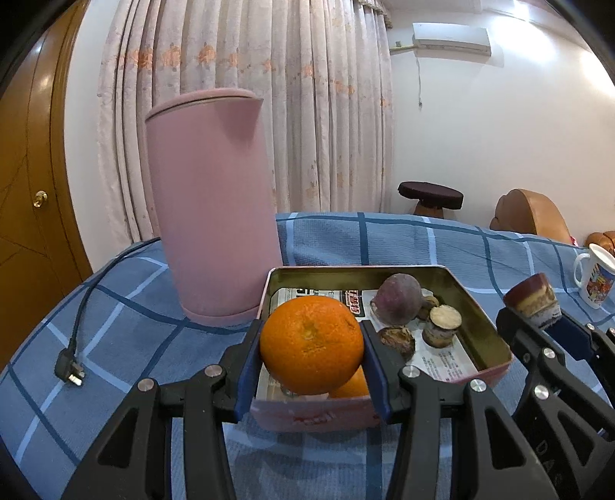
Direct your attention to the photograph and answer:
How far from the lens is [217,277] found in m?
0.212

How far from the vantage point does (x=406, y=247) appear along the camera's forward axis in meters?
0.314

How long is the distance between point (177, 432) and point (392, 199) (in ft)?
8.956

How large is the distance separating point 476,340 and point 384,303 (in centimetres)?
10.2

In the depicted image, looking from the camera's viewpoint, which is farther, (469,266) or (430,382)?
(469,266)

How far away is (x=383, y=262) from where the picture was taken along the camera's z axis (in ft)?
1.016

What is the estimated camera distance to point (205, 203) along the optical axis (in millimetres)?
181

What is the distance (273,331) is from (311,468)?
106 millimetres

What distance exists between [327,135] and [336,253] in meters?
1.288

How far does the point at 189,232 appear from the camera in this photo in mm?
189

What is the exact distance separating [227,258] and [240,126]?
118 millimetres

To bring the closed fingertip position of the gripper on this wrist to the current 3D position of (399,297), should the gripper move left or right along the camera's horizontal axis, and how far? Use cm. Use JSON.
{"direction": "right", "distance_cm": 8.3}

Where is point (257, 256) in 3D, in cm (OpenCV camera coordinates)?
(-5.1, -0.9, 22.9)

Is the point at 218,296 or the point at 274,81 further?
the point at 274,81

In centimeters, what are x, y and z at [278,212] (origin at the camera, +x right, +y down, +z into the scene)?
(-17.2, -29.4, 129.4)

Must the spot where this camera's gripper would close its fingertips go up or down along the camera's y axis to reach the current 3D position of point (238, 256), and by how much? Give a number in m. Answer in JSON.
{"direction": "up", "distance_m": 0.043}

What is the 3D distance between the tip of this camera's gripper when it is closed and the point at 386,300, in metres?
0.111

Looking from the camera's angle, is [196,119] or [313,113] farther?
[313,113]

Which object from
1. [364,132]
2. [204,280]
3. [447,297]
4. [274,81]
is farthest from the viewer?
[364,132]

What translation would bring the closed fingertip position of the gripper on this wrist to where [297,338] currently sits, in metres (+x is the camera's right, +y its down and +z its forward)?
(-0.005, -0.006, -0.041)

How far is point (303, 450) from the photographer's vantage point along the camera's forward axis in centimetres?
12.3

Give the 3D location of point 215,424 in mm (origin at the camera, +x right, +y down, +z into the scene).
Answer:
(-27, 45, 52)

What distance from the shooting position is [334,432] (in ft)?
0.444

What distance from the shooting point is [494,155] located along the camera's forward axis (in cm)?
163.6

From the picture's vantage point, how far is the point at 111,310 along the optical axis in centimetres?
22.4

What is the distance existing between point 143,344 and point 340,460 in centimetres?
21.9

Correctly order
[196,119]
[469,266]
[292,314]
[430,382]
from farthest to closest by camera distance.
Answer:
[469,266] > [196,119] > [292,314] > [430,382]
